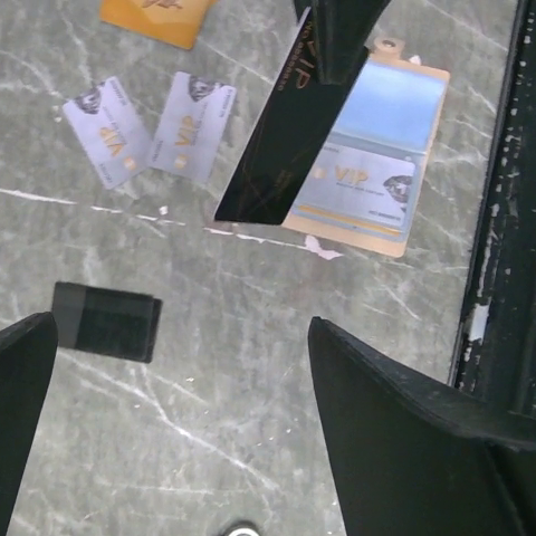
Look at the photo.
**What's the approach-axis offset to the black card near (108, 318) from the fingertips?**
approximately 14.3 centimeters

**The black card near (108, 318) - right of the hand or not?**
no

